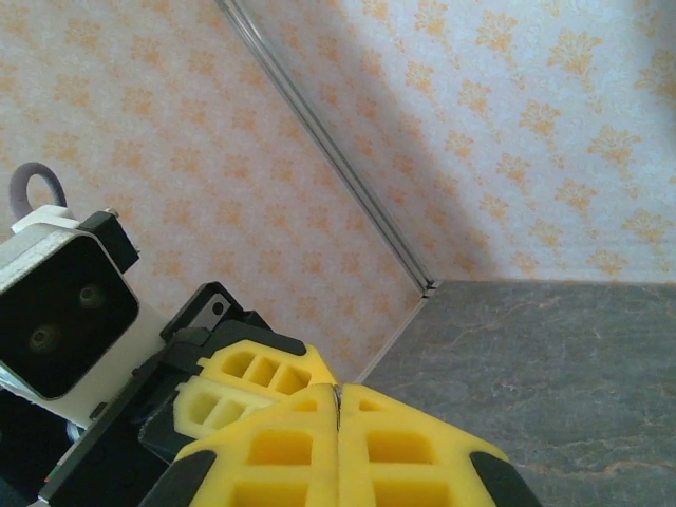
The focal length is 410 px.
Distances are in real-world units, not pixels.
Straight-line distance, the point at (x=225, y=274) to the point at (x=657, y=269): 684 mm.
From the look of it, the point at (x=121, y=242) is 155 mm from the camera.
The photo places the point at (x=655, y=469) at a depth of 399 mm.
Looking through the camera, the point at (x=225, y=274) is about 770 mm away.
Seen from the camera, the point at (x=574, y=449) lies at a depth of 461 mm.
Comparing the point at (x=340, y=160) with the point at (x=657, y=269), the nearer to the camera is the point at (x=657, y=269).
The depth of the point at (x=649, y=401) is 452 mm.
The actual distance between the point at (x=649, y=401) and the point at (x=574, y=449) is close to 97 mm.
